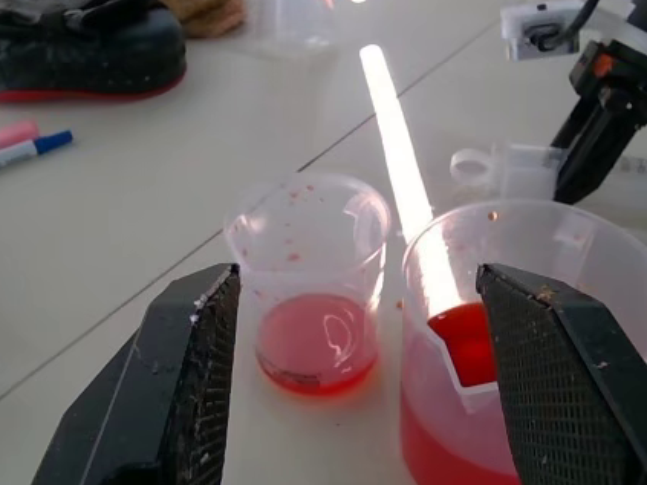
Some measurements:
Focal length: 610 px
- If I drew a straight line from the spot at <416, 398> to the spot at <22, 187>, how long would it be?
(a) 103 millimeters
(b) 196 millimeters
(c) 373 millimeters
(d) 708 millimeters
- c
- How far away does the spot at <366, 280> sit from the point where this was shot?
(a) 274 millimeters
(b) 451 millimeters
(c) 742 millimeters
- a
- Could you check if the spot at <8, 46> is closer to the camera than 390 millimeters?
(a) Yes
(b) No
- b
